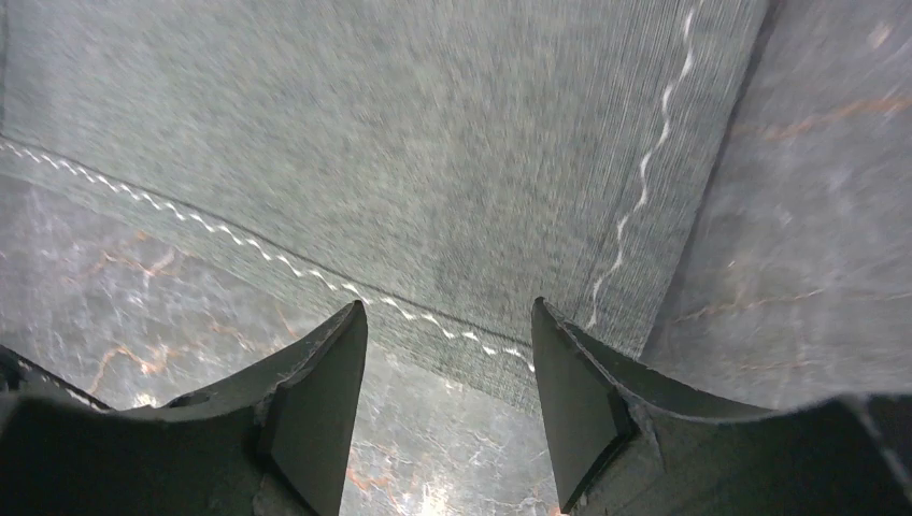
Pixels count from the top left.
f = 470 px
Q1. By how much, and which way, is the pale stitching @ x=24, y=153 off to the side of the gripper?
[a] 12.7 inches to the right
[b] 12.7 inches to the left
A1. [b] 12.7 inches to the left

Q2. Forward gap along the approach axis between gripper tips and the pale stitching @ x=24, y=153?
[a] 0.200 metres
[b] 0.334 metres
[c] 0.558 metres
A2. [a] 0.200 metres

